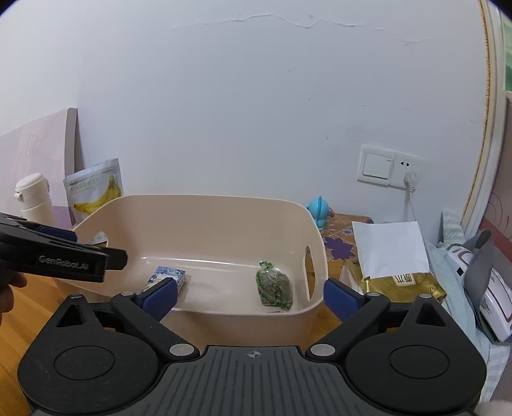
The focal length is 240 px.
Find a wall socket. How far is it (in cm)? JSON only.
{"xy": [405, 169], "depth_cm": 49.0}
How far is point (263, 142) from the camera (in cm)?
51.6
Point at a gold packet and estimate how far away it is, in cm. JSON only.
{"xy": [403, 285], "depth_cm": 24.9}
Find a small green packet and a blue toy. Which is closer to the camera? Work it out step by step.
Small green packet: at (275, 288), depth ≈ 30.6 cm
Blue toy: at (320, 209), depth ≈ 46.7 cm
Depths: 30.6 < 46.7
Closer to the camera: small green packet
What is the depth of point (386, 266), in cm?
27.6
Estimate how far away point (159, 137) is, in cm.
53.4
